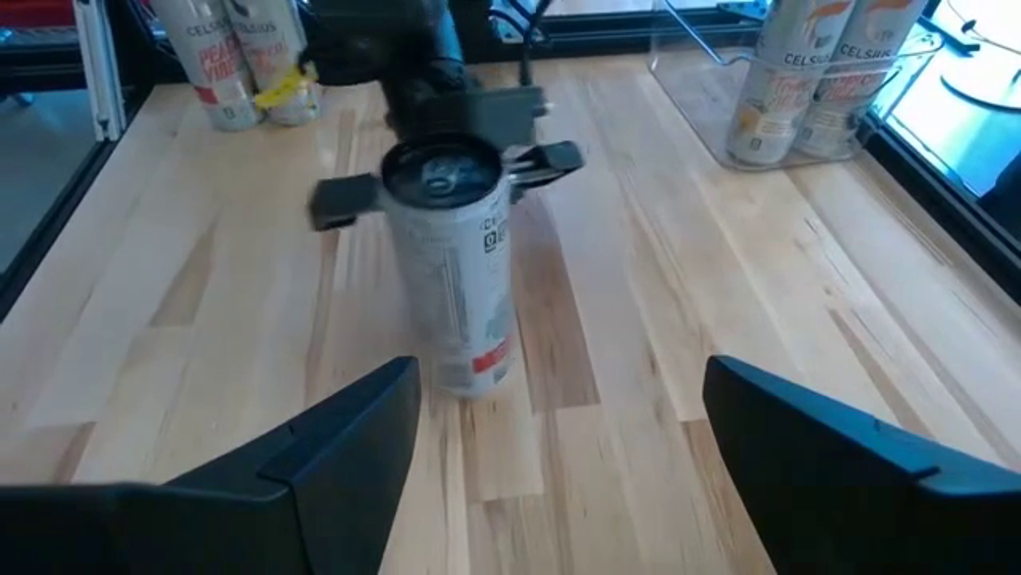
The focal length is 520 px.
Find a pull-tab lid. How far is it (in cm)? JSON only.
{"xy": [441, 168], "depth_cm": 24.2}
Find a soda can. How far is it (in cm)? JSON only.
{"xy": [803, 26], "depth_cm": 38.6}
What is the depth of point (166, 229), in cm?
42.4
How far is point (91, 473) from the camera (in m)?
0.29
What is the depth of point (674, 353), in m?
0.35
